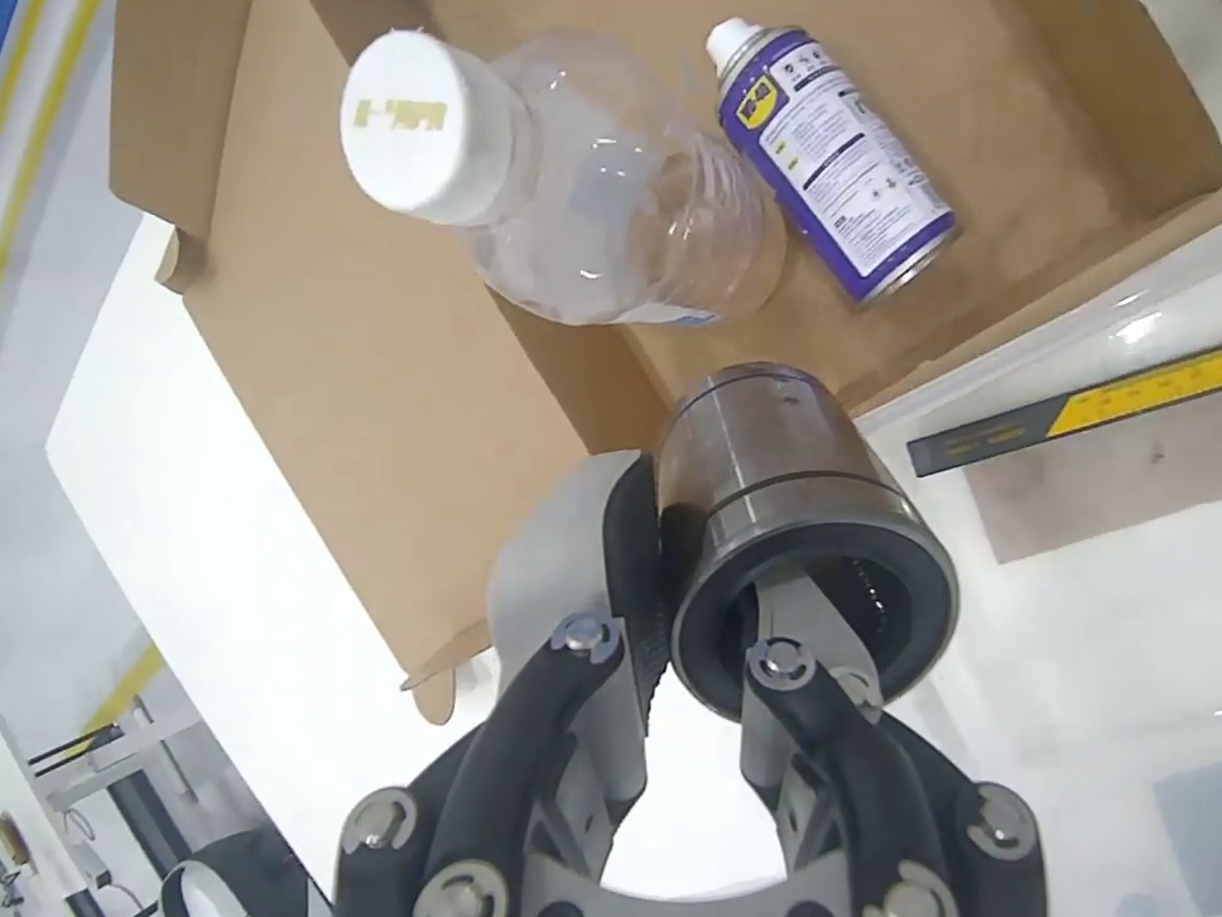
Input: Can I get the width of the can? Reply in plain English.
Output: The real width of the can is roughly 4.1 cm.
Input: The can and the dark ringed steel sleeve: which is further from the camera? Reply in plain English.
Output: Measured from the camera, the farther of the can and the dark ringed steel sleeve is the can.
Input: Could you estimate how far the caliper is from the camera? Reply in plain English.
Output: The camera's distance to the caliper comes out to 20.4 cm.
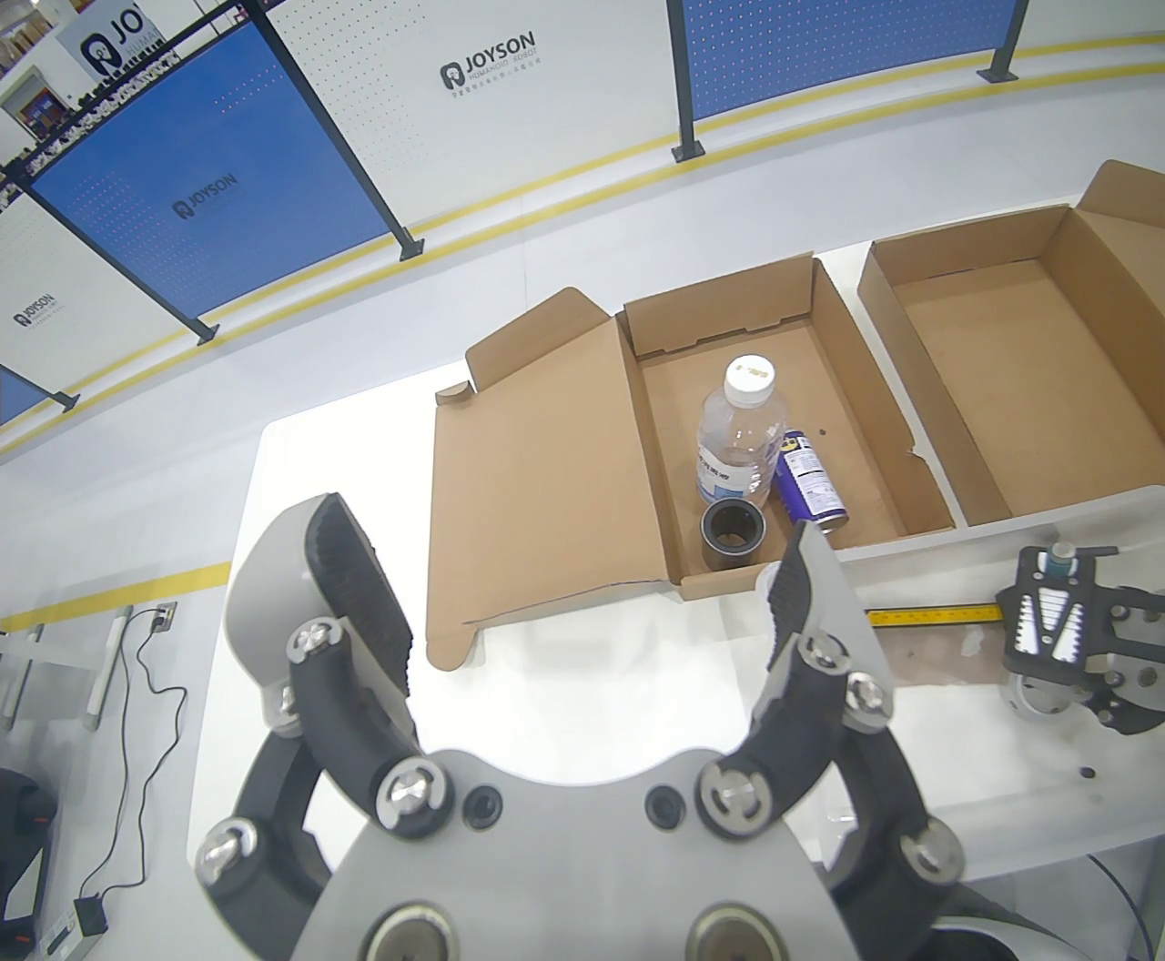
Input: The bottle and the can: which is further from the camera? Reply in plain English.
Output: Measured from the camera, the farther of the bottle and the can is the can.
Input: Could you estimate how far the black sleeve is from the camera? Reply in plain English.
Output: The camera's distance to the black sleeve comes out to 37.2 cm.
